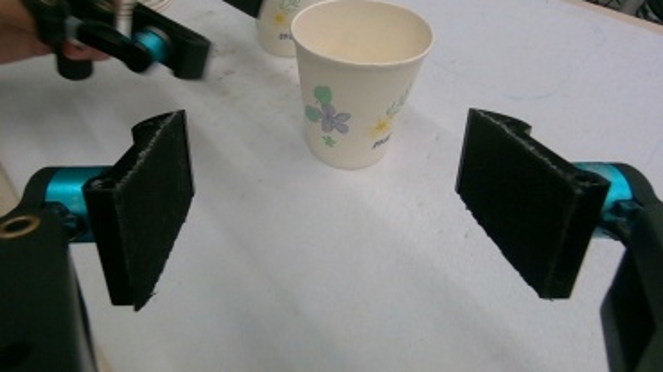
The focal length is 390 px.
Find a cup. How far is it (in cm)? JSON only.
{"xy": [362, 36], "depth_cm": 23.3}
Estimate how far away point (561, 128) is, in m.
0.270
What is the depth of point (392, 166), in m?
0.243
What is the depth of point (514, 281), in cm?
19.1
